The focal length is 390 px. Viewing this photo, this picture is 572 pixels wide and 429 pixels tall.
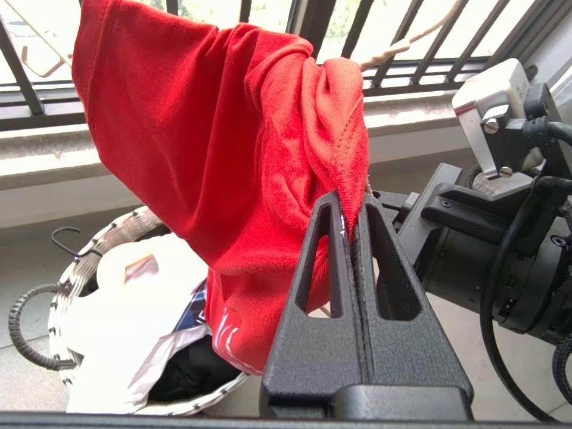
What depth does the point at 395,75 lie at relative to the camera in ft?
3.564

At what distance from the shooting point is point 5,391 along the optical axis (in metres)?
0.844

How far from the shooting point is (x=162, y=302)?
65.7 centimetres

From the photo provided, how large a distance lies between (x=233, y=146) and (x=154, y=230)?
609mm

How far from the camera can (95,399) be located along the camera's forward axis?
0.569m

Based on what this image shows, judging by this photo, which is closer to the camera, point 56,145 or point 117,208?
point 56,145

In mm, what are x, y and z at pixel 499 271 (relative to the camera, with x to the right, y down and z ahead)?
(118, 31, 206)

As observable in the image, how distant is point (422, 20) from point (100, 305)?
954 mm

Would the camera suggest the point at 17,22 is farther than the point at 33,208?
No

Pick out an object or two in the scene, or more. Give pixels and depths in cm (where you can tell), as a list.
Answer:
- garment (215, 149): 21.6 cm
- basket (73, 269)

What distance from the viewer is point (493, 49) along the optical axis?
3.827 ft

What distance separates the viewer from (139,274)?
0.696 m

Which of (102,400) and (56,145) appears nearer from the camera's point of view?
(102,400)

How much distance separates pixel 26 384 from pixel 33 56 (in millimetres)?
671

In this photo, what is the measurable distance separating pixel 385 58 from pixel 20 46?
0.776m

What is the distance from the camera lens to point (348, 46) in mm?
903

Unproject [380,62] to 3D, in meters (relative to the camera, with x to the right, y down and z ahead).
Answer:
(0.249, -0.398, 1.006)

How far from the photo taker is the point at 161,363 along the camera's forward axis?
625 mm
